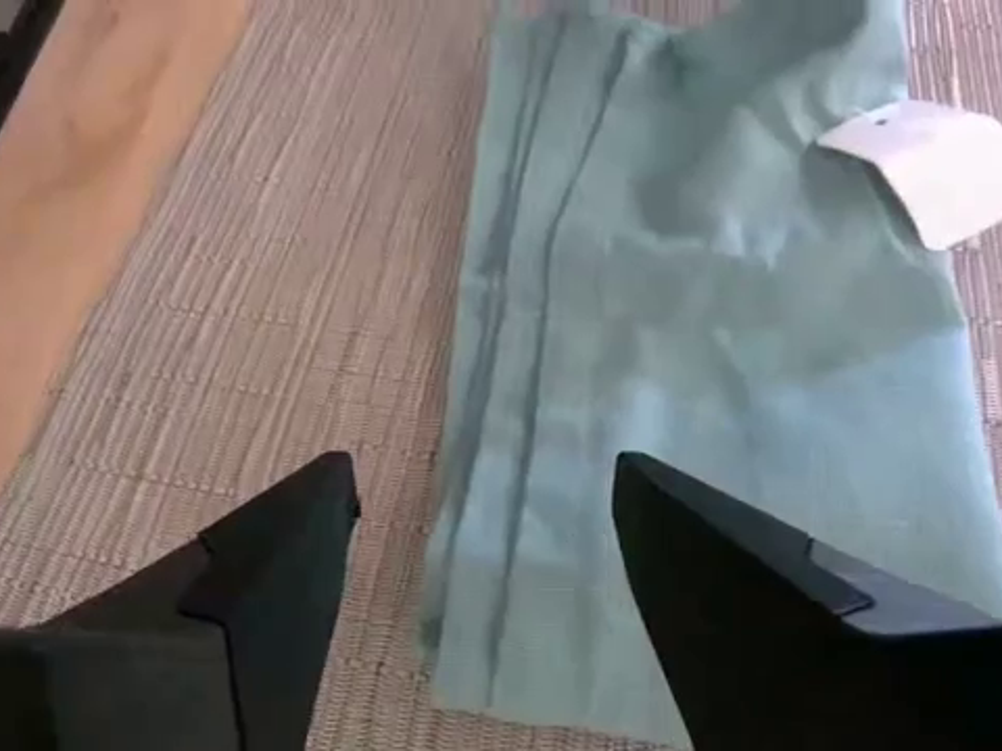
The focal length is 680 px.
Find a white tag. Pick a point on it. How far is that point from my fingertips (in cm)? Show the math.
Where the fingertips would meet: pixel (505, 493), depth: about 10.9 cm
White tag: pixel (963, 174), depth: about 17.4 cm
Ahead = object depth - fingertip depth = 17.4 - 10.9 = 6.5 cm
Right of the fingertips: about 12.5 cm
Down from the fingertips: about -7.1 cm
Total distance = sqrt(ahead^2 + right^2 + down^2) = sqrt(6.5^2 + 12.5^2 + (-7.1)^2) = 15.8 cm
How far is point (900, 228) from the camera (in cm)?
18.9
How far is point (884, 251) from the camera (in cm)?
19.1
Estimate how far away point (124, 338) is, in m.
0.215
